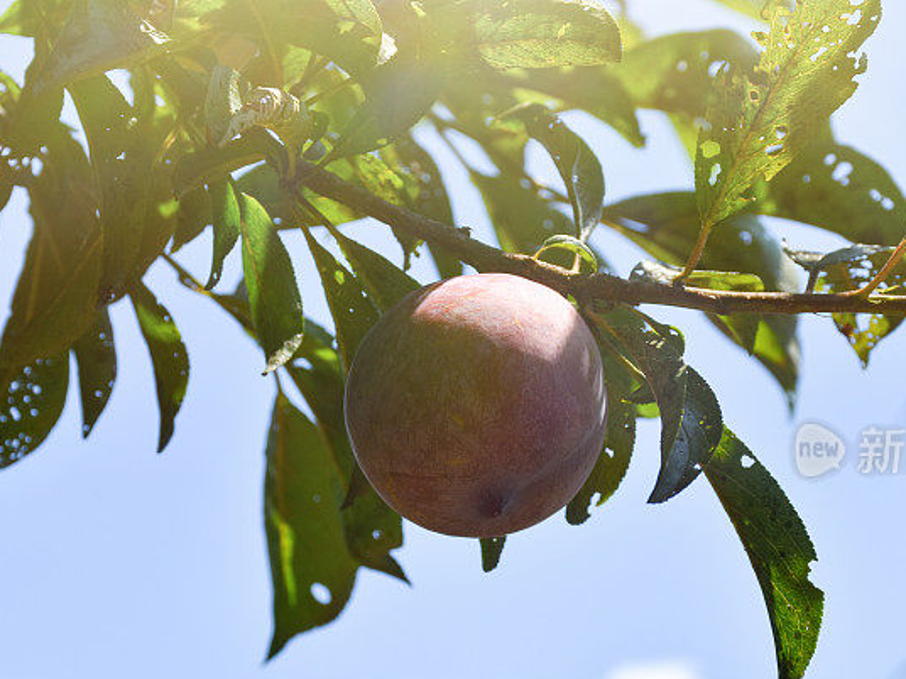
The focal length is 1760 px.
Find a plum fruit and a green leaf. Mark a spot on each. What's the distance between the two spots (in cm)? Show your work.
Plum fruit: pixel (479, 406), depth ≈ 36.4 cm
Green leaf: pixel (773, 558), depth ≈ 38.4 cm
Offset across the image ≈ 7.2 cm
Depth offset = 38.4 - 36.4 = 2.0 cm
Distance = √(offset across the image² + depth offset²) = √(7.2² + 2.0²) = 7.5 cm
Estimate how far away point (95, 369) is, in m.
0.45
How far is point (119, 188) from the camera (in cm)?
39.1
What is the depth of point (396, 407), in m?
0.37
